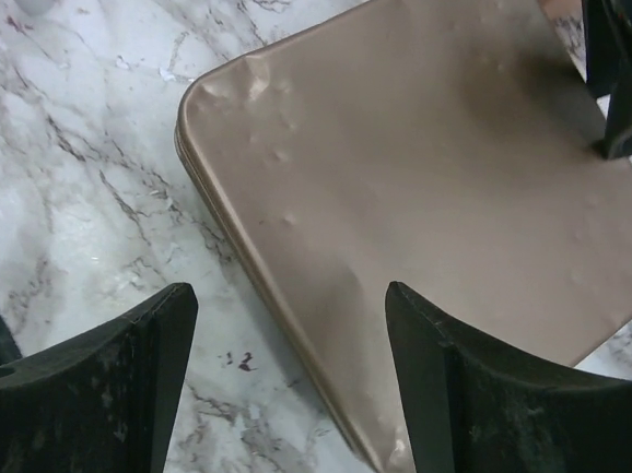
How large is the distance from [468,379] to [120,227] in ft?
0.658

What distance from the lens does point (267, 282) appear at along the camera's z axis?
0.538 ft

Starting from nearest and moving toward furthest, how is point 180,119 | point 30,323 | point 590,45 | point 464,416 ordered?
1. point 464,416
2. point 180,119
3. point 590,45
4. point 30,323

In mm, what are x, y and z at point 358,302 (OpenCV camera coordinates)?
(17, 26, 171)

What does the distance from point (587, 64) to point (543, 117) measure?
3.1 centimetres

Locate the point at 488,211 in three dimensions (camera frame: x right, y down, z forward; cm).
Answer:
(7.5, -1.1, 18.8)

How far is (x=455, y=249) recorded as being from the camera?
18.3 cm

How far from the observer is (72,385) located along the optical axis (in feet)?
0.233

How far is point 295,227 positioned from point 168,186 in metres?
0.098

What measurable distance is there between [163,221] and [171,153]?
0.124ft

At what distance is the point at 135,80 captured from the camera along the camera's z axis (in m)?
0.235

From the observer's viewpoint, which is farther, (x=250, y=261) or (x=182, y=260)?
(x=182, y=260)

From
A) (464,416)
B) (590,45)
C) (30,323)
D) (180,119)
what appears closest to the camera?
(464,416)

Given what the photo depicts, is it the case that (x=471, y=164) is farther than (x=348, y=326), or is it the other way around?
(x=471, y=164)

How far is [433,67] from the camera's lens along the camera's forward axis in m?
0.192

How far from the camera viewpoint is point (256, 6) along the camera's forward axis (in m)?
0.251

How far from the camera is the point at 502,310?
0.184 metres

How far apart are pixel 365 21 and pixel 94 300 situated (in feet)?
0.622

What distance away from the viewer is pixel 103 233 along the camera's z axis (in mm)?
222

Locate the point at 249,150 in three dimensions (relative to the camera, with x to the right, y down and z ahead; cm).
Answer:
(-2.6, -3.4, 16.9)

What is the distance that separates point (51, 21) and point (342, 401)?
249 millimetres

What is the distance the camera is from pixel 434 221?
0.183 metres

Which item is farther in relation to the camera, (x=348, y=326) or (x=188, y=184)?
(x=188, y=184)
